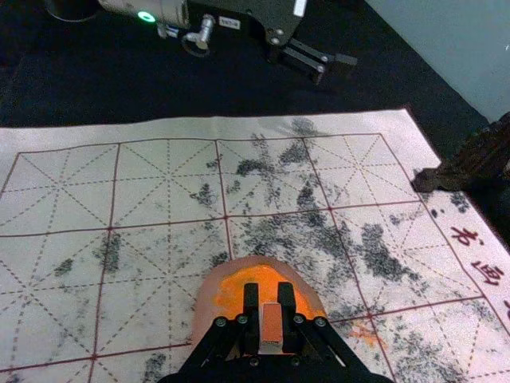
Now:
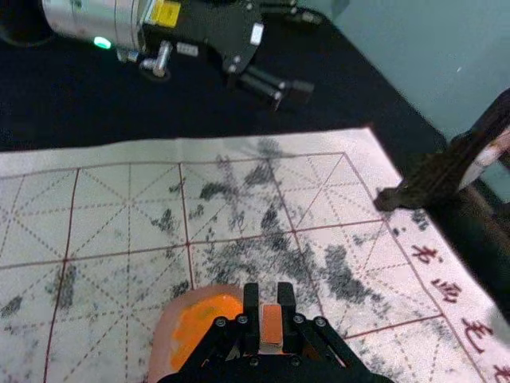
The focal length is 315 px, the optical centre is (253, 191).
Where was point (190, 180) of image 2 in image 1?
[227, 157]
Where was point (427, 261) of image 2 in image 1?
[467, 243]
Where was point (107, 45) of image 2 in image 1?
[151, 19]
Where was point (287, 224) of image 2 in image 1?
[323, 202]
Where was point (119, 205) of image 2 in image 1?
[159, 178]
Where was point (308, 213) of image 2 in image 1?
[344, 192]
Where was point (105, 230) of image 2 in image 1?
[146, 201]
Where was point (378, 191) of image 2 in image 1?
[416, 172]
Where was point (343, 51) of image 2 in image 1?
[379, 31]
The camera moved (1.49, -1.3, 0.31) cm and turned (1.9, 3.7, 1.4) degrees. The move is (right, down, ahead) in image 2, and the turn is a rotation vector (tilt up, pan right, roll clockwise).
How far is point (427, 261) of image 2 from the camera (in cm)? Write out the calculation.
Match in image 1: (467, 243)
Lens distortion: small
With the camera's turn undone = (467, 243) rotated by (-1.9, -3.7, -1.4) degrees = (441, 247)
Disparity in x = 441 - 427 = 14 px
Pixels from centre = 441 - 253 = 188 px
Depth = (focal length * move right - pixels from centre * move ahead) / disparity = (315 * 1.49 - 188 * 0.31) / 14 = (469.35 - 58.28) / 14 = 411.07 / 14 = 29.4 cm
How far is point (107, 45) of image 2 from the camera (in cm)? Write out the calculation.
Match in image 1: (151, 19)
Lens distortion: small
With the camera's turn undone = (151, 19) rotated by (-1.9, -3.7, -1.4) degrees = (126, 31)
Disparity in x = 126 - 107 = 19 px
Pixels from centre = 126 - 253 = -127 px
Depth = (focal length * move right - pixels from centre * move ahead) / disparity = (315 * 1.49 - (-127) * 0.31) / 19 = (469.35 - (-39.37)) / 19 = 508.72 / 19 = 26.8 cm
